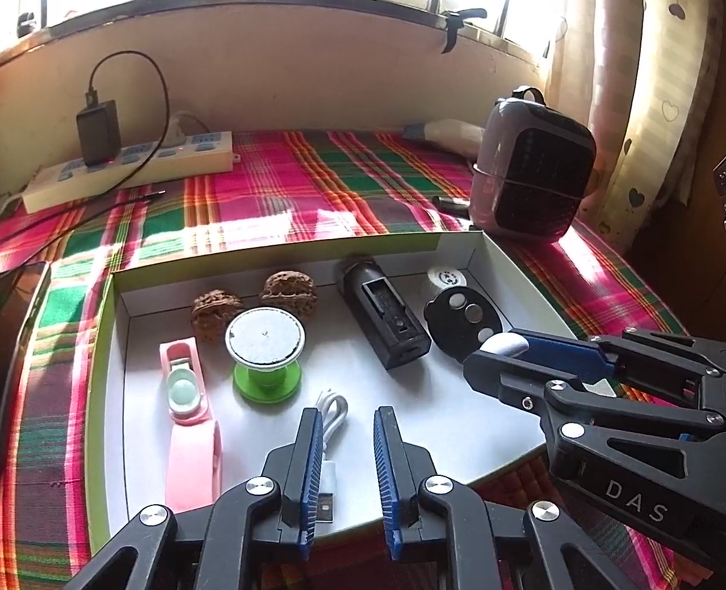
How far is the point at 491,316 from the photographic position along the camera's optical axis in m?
0.190

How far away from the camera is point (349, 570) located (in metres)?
0.104

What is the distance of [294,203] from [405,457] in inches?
9.67

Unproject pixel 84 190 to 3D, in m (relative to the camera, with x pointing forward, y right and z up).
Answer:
(0.266, -0.285, 0.118)

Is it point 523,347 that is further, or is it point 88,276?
point 88,276

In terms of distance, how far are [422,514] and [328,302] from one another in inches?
5.83

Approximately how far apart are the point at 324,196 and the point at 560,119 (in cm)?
22.5

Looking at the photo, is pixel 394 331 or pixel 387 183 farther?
pixel 387 183

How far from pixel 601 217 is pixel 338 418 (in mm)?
924

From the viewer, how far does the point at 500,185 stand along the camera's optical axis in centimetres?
26.9

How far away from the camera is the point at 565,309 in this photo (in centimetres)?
25.1

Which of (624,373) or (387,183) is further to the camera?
(387,183)

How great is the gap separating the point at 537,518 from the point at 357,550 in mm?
82

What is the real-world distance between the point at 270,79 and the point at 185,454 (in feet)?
1.493

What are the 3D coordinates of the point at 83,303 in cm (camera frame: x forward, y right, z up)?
(17.4, -18.0, -0.1)

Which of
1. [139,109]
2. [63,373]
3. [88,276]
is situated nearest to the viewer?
[63,373]

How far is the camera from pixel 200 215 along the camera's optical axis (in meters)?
0.259

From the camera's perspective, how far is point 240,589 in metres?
0.042

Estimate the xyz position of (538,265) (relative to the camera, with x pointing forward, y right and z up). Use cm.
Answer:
(29.1, 16.1, 3.0)

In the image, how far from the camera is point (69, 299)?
17.3cm

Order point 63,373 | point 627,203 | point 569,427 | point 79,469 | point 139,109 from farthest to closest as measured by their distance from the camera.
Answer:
point 627,203 → point 139,109 → point 63,373 → point 79,469 → point 569,427

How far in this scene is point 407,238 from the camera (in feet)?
0.709

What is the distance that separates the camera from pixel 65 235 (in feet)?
0.732
